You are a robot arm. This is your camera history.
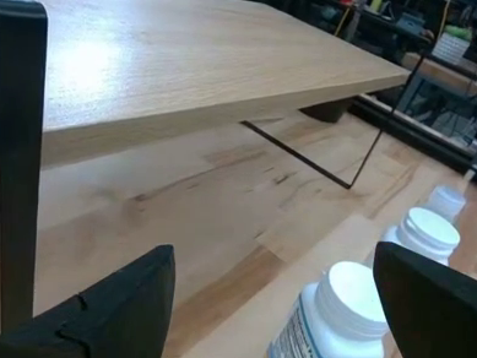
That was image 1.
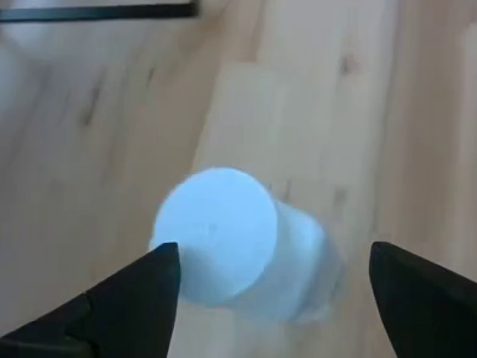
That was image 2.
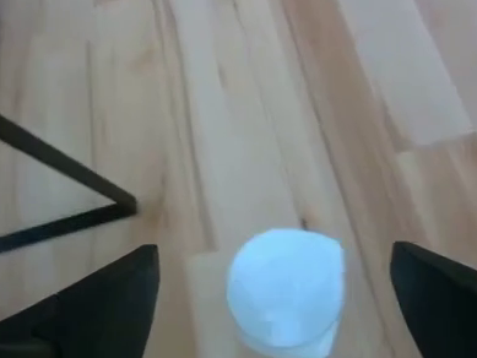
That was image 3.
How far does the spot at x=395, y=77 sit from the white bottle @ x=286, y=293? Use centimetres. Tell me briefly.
The distance is about 16.9 centimeters.
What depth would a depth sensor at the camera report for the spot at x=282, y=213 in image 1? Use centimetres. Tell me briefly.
It's about 38.9 centimeters away.
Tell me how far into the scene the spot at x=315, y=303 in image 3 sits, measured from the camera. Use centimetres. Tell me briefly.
Its depth is about 12.3 centimeters.
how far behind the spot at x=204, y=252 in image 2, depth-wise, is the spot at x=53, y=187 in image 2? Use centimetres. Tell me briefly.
I'd say 13.3 centimeters.
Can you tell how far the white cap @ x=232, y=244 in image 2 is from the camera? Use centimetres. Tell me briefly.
The depth is 10.8 centimeters.
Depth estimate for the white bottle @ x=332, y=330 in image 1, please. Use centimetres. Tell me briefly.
Estimated at 19.1 centimeters.
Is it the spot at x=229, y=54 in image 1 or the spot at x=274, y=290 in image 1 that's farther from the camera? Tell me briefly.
The spot at x=274, y=290 in image 1.
